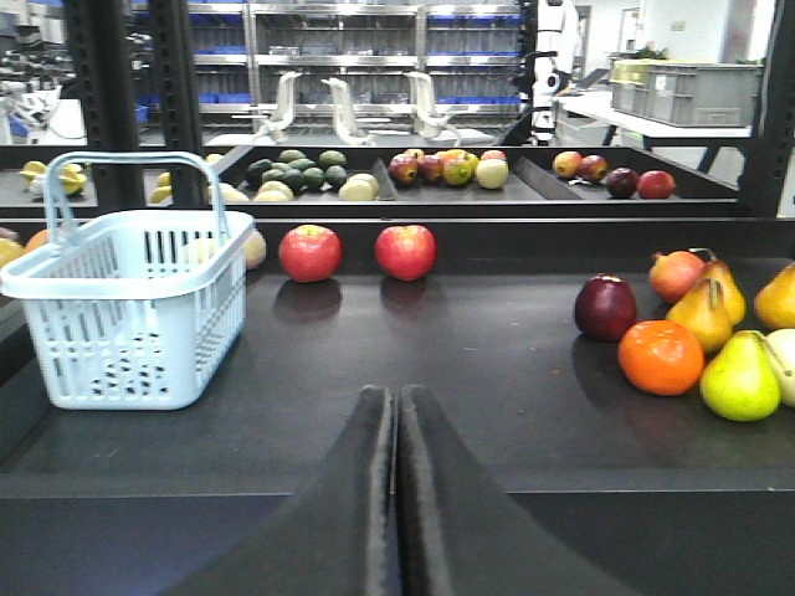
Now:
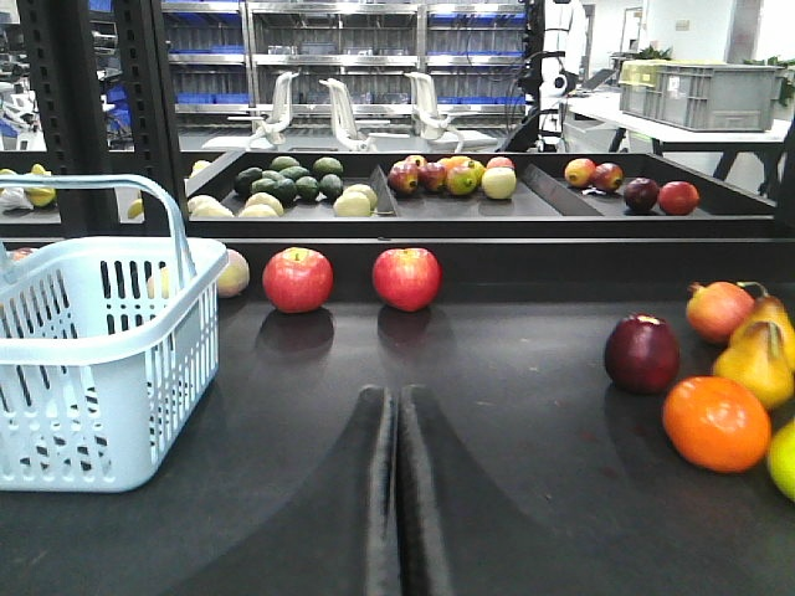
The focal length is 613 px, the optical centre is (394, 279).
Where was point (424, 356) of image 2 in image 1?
[420, 315]
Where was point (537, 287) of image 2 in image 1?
[522, 261]
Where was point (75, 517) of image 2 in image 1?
[138, 426]
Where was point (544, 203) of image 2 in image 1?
[533, 191]
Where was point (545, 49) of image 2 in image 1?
[538, 49]
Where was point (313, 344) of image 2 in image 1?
[324, 306]
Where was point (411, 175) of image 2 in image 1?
[410, 166]
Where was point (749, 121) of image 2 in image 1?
[731, 117]
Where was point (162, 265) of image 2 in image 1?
[196, 234]
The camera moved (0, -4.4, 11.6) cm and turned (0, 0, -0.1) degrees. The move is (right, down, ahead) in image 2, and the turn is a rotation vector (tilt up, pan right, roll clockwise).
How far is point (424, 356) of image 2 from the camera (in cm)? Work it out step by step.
In image 1: (420, 315)
Lens distortion: small
With the camera's turn undone = (420, 315) rotated by (0, 0, 0.1) degrees = (420, 315)
Disparity in y = 315 − 356 = -41 px
Pixels from centre = 315 − 279 = 36 px
Depth = (focal length × move down − pixels from centre × move ahead) / disparity = (613 × (-4.4) − 36 × 11.6) / (-41) = (-2697.2 − 417.6) / (-41) = -3114.8 / (-41) = 76.0 cm
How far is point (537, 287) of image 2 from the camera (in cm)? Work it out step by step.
In image 1: (522, 261)
Lens distortion: small
With the camera's turn undone = (522, 261) rotated by (0, 0, 0.1) degrees = (522, 261)
Disparity in y = 261 − 287 = -26 px
Pixels from centre = 261 − 279 = -18 px
Depth = (focal length × move down − pixels from centre × move ahead) / disparity = (613 × (-4.4) − (-18) × 11.6) / (-26) = (-2697.2 − (-208.8)) / (-26) = -2488.4 / (-26) = 95.7 cm
